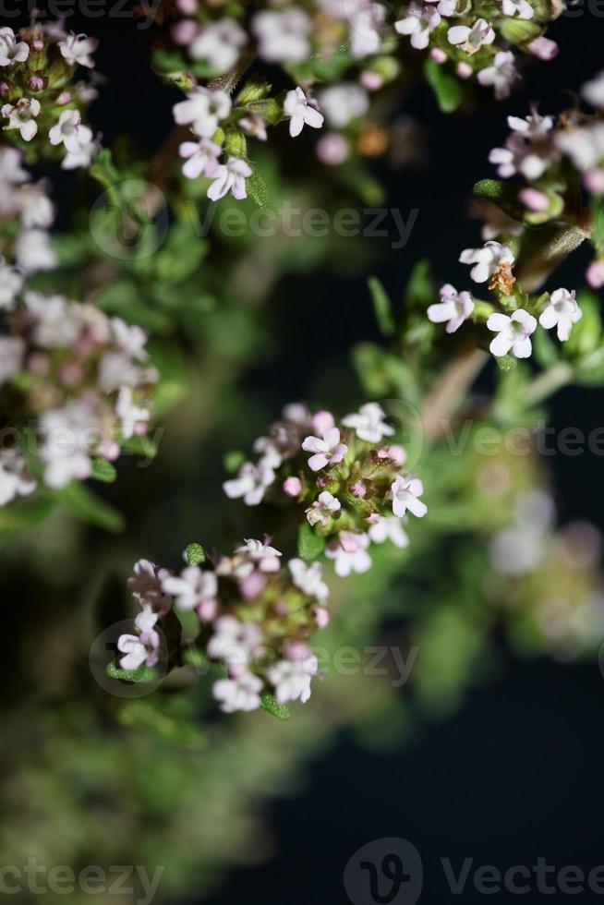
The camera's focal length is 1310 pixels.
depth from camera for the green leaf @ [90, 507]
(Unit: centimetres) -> approx. 14 centimetres
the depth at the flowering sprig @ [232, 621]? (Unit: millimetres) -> approx. 117 millimetres
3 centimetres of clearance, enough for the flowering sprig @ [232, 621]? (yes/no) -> yes
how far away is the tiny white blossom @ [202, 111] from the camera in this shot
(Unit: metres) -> approx. 0.12 metres
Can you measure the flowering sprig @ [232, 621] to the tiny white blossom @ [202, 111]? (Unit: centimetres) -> approx. 5 centimetres
